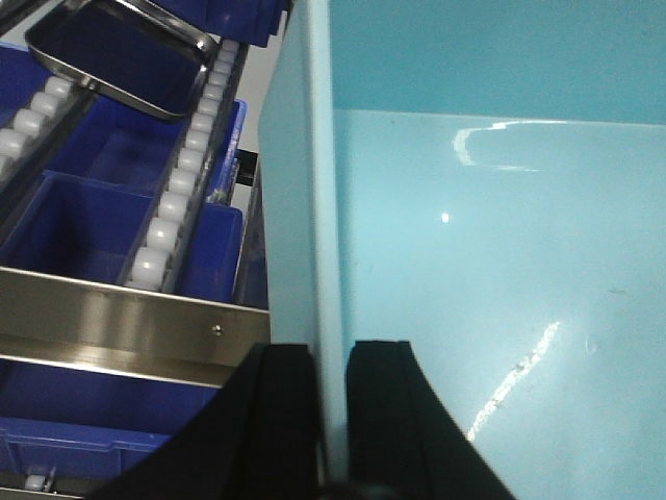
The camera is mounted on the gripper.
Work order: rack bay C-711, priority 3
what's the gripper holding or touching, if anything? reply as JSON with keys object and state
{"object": "light-blue wall or edge", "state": "between the two black fingers, contact not certain"}
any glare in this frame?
Yes, there are a few bright reflections on the light-blue surface at right.
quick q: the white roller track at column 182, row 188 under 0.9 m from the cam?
yes
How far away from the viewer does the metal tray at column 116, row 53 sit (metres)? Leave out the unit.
0.624
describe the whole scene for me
A pale light-blue surface, which looks like the inside of a bin, fills the right side, with its upright edge running down the middle between two black gripper fingers. On the left are tracks of white rollers on a metal frame, with dark blue bins around and below them. A dark tray with a shiny metal rim sits at the upper left.
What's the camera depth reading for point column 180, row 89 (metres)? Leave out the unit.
0.649
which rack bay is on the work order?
Rack bay C-711
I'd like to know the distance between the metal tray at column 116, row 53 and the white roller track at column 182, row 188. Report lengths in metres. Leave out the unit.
0.241
